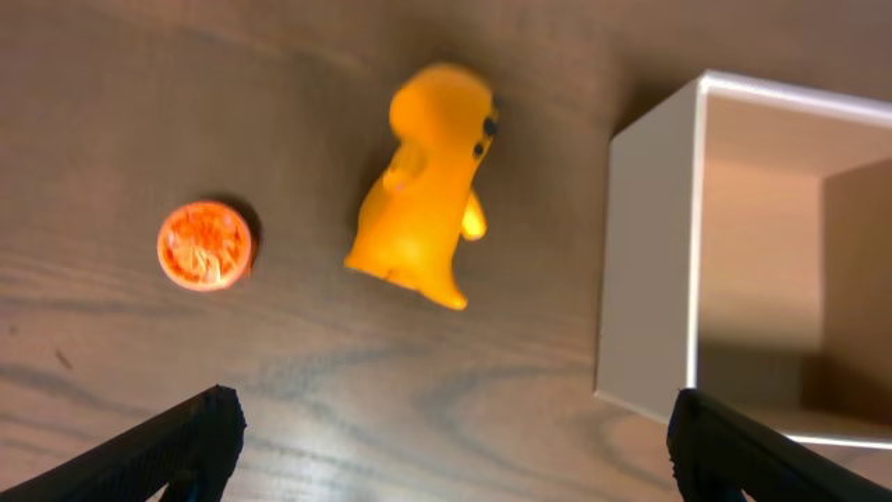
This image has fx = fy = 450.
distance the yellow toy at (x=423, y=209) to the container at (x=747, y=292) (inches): 10.4
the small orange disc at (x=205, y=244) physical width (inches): 2.1
